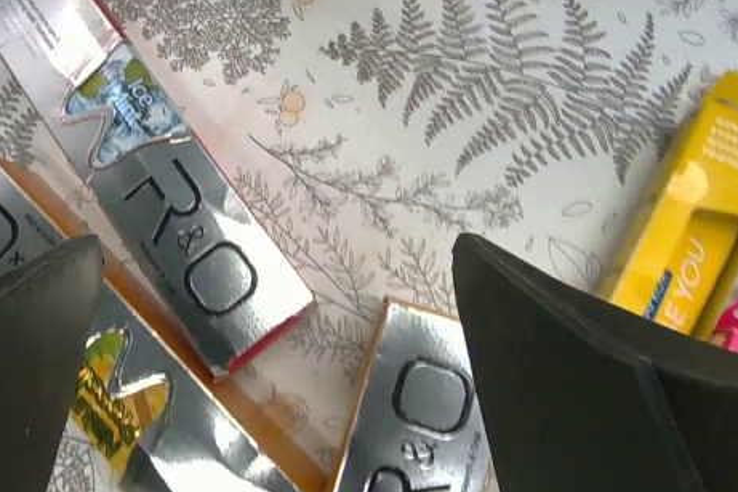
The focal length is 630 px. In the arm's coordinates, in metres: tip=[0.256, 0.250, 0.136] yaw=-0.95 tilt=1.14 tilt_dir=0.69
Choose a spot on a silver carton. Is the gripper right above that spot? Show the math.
Silver carton: pixel (213, 265)
Going straight down, the gripper lands at: (309, 281)
Gap right in the image ≈ -0.034 m
Gap up in the image ≈ 0.006 m
Image right, in the arm's axes = (cos(yaw), sin(yaw)) = (cos(-0.95), sin(-0.95)) = (0.582, -0.813)
Image up, in the arm's axes = (-sin(yaw), cos(yaw)) = (0.813, 0.582)
Move = gap right * image right + gap up * image up = -0.034 * (0.582, -0.813) + 0.006 * (0.813, 0.582) = (-0.015, 0.031) m
New position = tip + move = (0.256, 0.250) + (-0.015, 0.031) = (0.241, 0.281) m
Length of the move = sqrt((-0.015)^2 + 0.031^2) = 0.034 m
Lined up (within 0.02 m)? 0.034 >= 0.02, so no
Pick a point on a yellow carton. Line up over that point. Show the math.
Yellow carton: pixel (722, 181)
Going straight down, the gripper lands at: (309, 281)
Gap right in the image ≈ 0.149 m
Gap up in the image ≈ 0.035 m
Image right, in the arm's axes = (cos(yaw), sin(yaw)) = (cos(-0.95), sin(-0.95)) = (0.582, -0.813)
Image up, in the arm's axes = (-sin(yaw), cos(yaw)) = (0.813, 0.582)
Move = gap right * image right + gap up * image up = 0.149 * (0.582, -0.813) + 0.035 * (0.813, 0.582) = (0.115, -0.101) m
New position = tip + move = (0.256, 0.250) + (0.115, -0.101) = (0.371, 0.149) m
Length of the move = sqrt(0.115^2 + (-0.101)^2) = 0.153 m
Lined up before the move (within 0.02 m)? 0.153 >= 0.02, so no
